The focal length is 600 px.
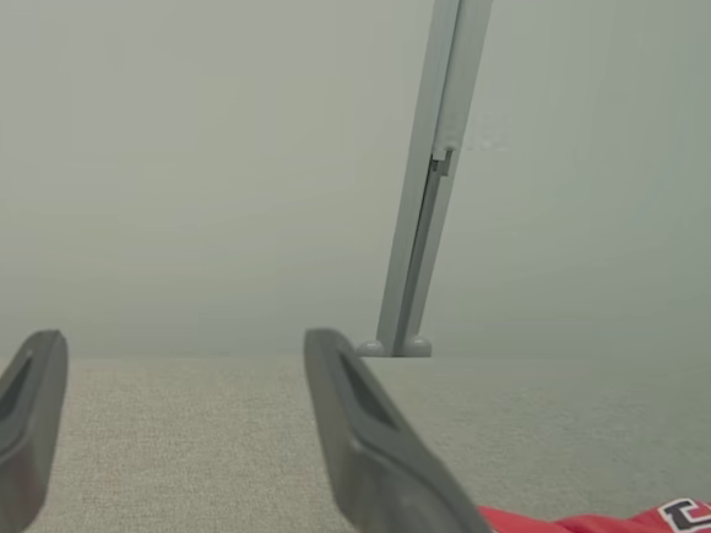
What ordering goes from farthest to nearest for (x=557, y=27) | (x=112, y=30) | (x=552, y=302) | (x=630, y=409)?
(x=552, y=302) → (x=557, y=27) → (x=112, y=30) → (x=630, y=409)

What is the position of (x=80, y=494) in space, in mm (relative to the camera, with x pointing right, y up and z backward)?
(-150, -128, -303)

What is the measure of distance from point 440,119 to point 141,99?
0.372m

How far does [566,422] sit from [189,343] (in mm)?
473

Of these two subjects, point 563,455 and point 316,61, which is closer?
point 563,455

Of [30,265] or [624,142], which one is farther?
[624,142]

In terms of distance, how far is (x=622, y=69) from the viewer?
855 mm

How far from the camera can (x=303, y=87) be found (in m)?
0.729

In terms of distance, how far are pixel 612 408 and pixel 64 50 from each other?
0.631 meters

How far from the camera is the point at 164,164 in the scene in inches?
27.56

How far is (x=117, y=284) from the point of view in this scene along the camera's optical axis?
2.375ft

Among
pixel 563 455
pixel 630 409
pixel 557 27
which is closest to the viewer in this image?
pixel 563 455

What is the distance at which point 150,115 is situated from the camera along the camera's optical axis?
676 millimetres

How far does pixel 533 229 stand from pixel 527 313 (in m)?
0.125

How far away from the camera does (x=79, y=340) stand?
724 mm

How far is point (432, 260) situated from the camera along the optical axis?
0.869 meters

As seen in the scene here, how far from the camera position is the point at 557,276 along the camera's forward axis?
933 mm

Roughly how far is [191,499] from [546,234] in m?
0.701

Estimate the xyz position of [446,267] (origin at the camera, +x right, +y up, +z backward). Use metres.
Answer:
(0.120, -0.001, -0.880)

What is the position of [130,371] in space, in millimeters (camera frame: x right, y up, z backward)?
(-177, -84, -451)

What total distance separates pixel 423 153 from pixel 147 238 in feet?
1.196

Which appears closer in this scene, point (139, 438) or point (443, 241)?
point (139, 438)

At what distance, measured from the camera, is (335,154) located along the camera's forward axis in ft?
2.523
